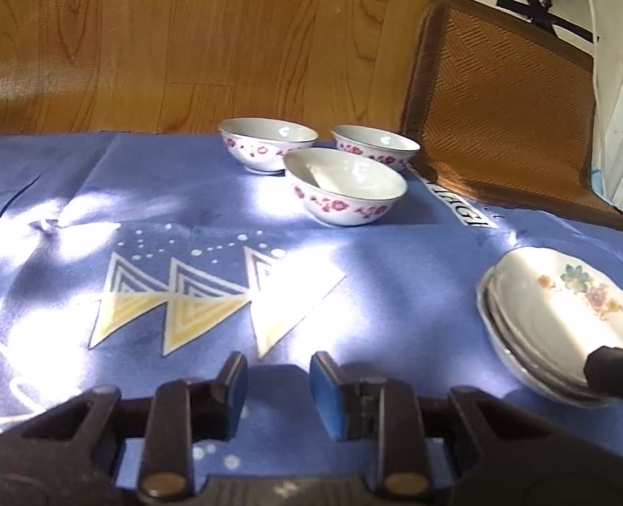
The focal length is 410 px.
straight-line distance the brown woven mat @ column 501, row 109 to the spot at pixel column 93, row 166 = 523mm
